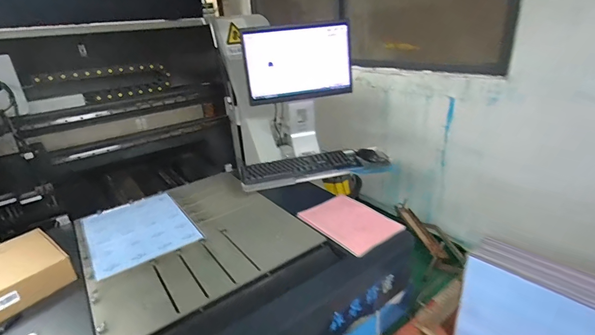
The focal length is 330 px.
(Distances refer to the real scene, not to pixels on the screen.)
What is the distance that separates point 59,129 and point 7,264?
2.430 ft

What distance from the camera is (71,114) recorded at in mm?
1487

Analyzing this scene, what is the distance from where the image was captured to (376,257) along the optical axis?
3.432 ft

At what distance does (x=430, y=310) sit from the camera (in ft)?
2.887

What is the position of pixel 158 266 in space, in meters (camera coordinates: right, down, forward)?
(-0.421, 0.298, 1.005)

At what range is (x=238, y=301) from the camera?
87.5 cm

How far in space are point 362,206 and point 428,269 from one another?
1.368 ft

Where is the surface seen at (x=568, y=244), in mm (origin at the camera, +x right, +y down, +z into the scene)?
(1367, 389, 1671)

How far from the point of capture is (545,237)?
5.664 ft

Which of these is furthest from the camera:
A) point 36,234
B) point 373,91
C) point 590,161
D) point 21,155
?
point 373,91

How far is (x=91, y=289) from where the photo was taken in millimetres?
926

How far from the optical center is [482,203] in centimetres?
185.5

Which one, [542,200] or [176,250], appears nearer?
[176,250]

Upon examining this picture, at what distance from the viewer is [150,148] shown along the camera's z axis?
67.85 inches

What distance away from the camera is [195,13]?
159.0cm

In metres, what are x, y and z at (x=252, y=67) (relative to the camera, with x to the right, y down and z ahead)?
(-0.178, -0.390, 1.302)

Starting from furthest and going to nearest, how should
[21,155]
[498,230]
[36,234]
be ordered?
[498,230]
[21,155]
[36,234]

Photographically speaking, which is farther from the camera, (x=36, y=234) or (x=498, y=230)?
(x=498, y=230)

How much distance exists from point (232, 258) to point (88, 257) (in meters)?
0.490

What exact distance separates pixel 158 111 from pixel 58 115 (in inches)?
16.84

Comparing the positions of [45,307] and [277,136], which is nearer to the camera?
[45,307]

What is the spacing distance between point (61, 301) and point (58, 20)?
1.238 meters

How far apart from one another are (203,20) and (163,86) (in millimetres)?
397
